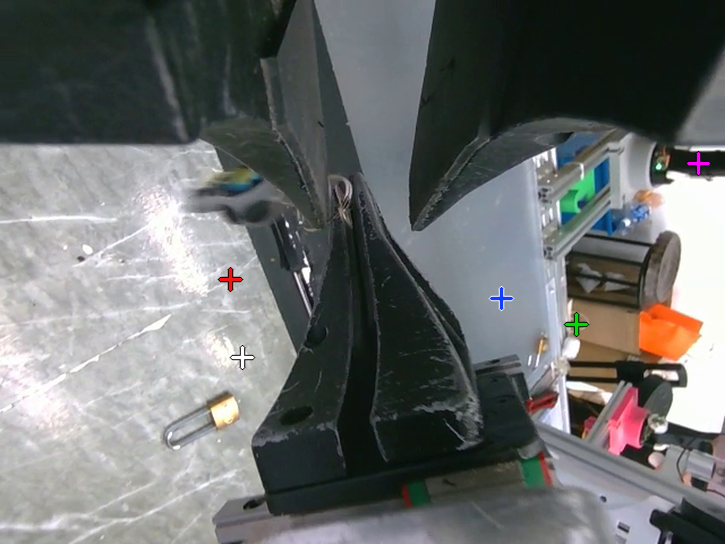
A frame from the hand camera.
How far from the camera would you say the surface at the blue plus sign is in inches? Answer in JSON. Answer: {"estimate_in": 31}
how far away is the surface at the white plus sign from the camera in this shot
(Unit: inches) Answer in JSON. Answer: {"estimate_in": 18}
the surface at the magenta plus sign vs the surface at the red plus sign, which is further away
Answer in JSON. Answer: {"estimate": "surface at the magenta plus sign"}
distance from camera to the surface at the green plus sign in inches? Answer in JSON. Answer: {"estimate_in": 91}
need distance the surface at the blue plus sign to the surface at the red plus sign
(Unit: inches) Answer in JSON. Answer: {"estimate_in": 20}
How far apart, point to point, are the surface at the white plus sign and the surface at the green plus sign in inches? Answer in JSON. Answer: {"estimate_in": 89}
